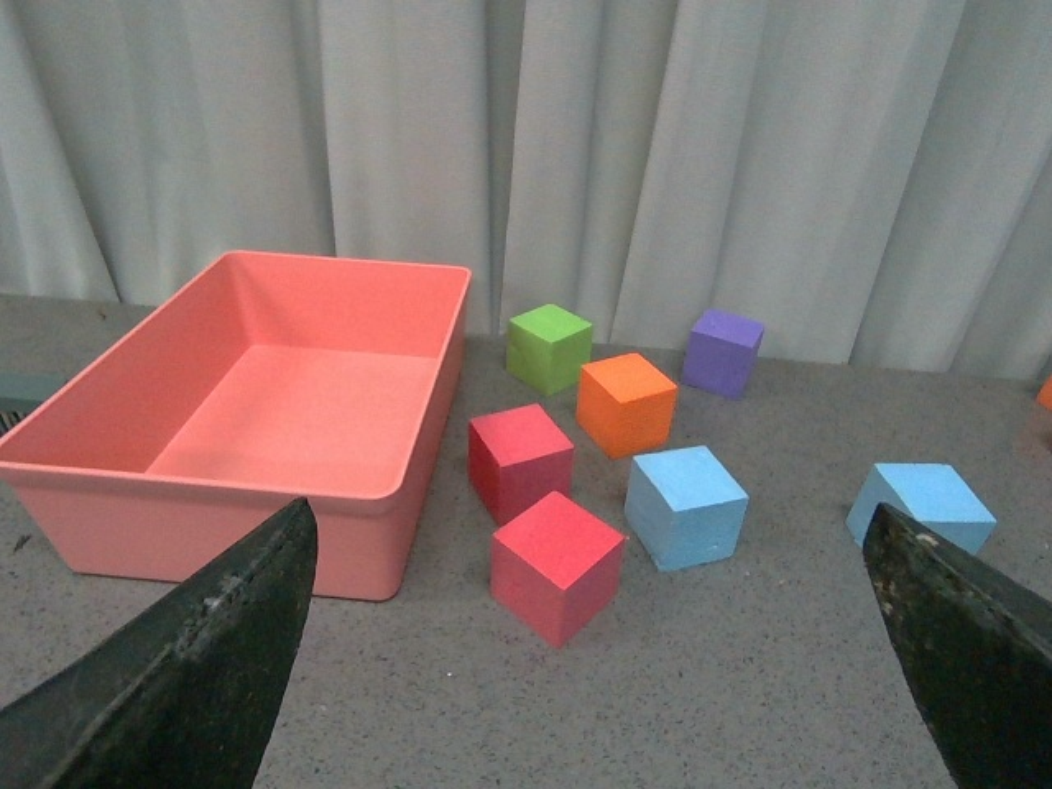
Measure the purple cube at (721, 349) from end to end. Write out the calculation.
Real size ≈ 7.9 cm
Endpoints: (710, 390), (732, 315)
Size in pixels = sqrt((732 - 710)^2 + (390 - 315)^2) = 78 px
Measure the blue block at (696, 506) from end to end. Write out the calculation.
Real size ≈ 8.8 cm
Endpoints: (627, 516), (746, 499)
Size in pixels = sqrt((746 - 627)^2 + (516 - 499)^2) = 120 px
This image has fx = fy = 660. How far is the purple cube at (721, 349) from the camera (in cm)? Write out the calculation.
Distance = focal length * real size / size in pixels = 660 * 7.9 / 78 = 66.8 cm
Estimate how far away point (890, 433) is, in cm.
61.9
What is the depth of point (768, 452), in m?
0.583
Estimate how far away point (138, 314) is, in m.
0.746
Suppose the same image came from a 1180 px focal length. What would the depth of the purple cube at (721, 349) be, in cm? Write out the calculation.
Distance = focal length * real size / size in pixels = 1180 * 7.9 / 78 = 119.5 cm
